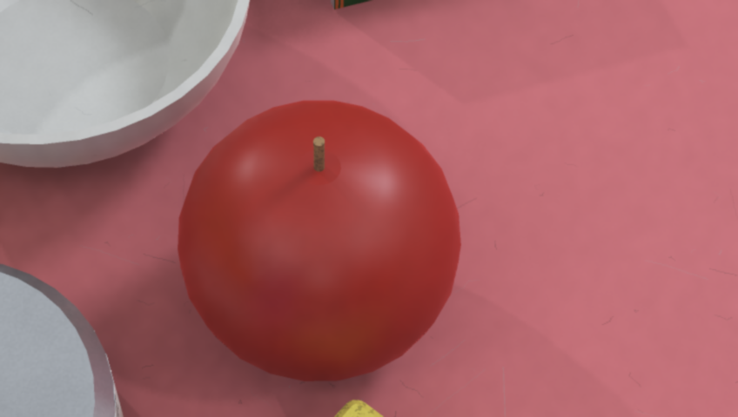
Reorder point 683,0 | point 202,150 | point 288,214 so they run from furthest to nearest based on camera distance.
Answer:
point 683,0 → point 202,150 → point 288,214

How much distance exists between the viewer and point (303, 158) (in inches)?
13.24

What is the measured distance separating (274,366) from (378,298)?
3.2 cm

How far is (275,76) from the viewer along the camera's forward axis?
429 mm

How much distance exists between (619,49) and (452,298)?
0.100 meters

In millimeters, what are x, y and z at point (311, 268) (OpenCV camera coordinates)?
(-13, 13, 328)

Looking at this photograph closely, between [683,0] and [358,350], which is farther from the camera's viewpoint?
[683,0]

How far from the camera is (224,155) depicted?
345 mm

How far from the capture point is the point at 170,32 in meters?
0.430

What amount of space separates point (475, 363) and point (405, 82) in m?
0.093

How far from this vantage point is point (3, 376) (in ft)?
1.103

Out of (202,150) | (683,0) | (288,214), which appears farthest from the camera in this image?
(683,0)

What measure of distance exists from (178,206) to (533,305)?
10.0 cm

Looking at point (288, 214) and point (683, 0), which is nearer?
point (288, 214)

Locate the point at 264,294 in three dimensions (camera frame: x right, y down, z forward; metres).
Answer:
(-0.024, 0.019, 0.332)

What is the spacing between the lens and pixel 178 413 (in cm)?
37.0

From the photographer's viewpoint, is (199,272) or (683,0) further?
(683,0)

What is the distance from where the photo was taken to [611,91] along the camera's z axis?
0.429m

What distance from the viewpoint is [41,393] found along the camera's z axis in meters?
0.334

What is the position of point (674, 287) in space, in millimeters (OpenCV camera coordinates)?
(81, 21, 394)

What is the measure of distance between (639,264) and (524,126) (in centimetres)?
5.4

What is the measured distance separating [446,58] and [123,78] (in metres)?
0.094

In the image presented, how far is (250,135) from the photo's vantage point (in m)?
0.346
